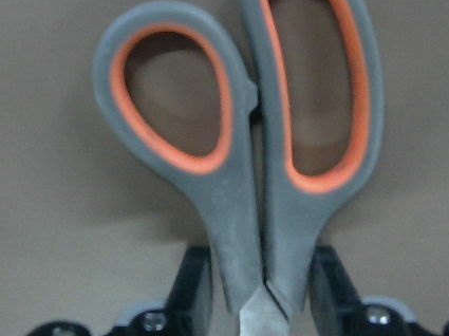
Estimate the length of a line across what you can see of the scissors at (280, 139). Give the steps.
Actual span ≈ 6.5 cm
Endpoints: (185, 194), (382, 81)
Apparent span = sqrt((382 - 185)^2 + (194 - 81)^2) = 227 px
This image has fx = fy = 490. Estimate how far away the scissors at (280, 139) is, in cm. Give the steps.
Distance = focal length * actual span / apparent span = 490 * 6.5 / 227 = 14.0 cm
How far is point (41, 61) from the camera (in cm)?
13.9
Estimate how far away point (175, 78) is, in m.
0.142
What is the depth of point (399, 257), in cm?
15.6
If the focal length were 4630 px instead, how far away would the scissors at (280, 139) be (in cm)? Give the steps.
Distance = focal length * actual span / apparent span = 4630 * 6.5 / 227 = 132.6 cm
